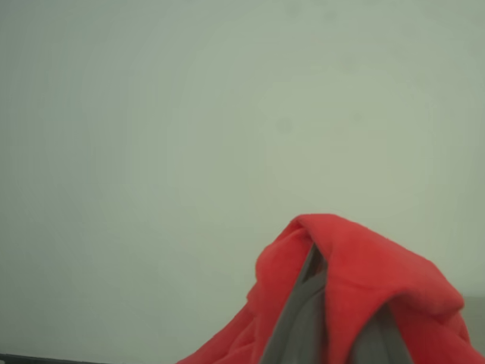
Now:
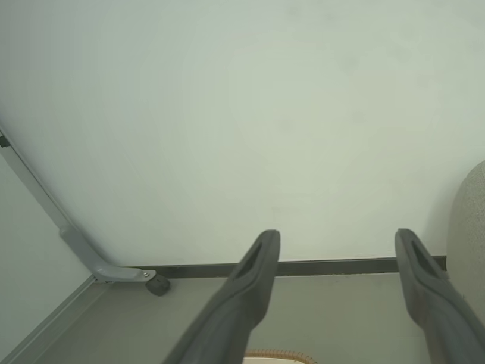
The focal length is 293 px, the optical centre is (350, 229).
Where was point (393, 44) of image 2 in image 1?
[277, 207]
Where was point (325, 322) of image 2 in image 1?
out of view
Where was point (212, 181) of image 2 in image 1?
[91, 282]
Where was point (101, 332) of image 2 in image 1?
out of view
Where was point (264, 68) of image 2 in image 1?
[164, 200]
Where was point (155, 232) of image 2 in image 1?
[16, 320]
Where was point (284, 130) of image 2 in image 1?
[174, 251]
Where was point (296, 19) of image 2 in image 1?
[198, 172]
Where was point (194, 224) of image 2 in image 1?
[63, 319]
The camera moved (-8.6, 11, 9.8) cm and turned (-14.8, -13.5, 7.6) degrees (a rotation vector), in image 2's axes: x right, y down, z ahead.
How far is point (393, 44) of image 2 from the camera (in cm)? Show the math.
Same point in image 1: (277, 207)
Lens distortion: small
Corrected for the turn = (277, 207) rotated by (14.8, 13.5, -7.6) degrees = (338, 135)
Parallax in y = 135 - 44 = 91 px
Pixels from centre = 135 - 229 = -94 px
Depth = (focal length * move down - pixels from centre * move ahead) / parallax = (293 * 11 - (-94) * 9.8) / 91 = (3223 - (-921.2)) / 91 = 4144.2 / 91 = 45.5 cm
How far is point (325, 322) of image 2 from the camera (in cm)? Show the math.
Same point in image 1: out of view, so can't triangulate
Estimated depth: about 65.1 cm
